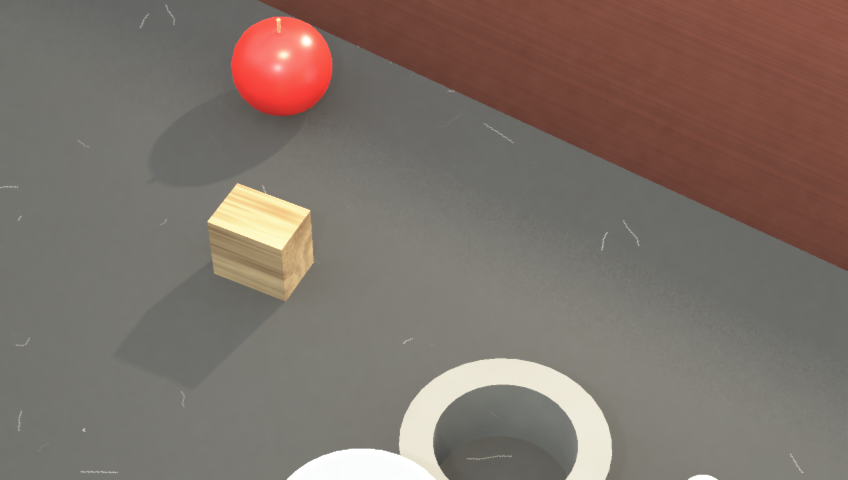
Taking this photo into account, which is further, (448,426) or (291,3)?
(291,3)

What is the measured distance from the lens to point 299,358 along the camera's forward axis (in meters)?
0.986

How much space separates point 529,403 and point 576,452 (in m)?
0.041

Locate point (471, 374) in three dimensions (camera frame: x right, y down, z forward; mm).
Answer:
(26, 73, 919)

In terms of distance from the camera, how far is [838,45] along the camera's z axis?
1.392m

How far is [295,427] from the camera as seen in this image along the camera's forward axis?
954mm

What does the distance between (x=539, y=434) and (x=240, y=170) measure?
0.917 feet

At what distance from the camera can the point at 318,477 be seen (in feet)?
2.718

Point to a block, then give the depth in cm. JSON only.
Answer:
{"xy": [261, 241], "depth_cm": 98.5}

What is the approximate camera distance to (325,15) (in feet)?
5.745

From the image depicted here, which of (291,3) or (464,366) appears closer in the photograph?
(464,366)

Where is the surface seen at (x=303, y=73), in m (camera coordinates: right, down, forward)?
(-0.077, -0.106, 1.081)

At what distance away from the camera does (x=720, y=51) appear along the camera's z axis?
4.824 feet

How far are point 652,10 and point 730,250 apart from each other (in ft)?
1.600

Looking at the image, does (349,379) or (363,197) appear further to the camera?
(363,197)

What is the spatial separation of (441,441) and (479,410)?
2.7cm

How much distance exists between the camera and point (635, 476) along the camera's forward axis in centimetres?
93.3

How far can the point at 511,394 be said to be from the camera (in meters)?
0.921
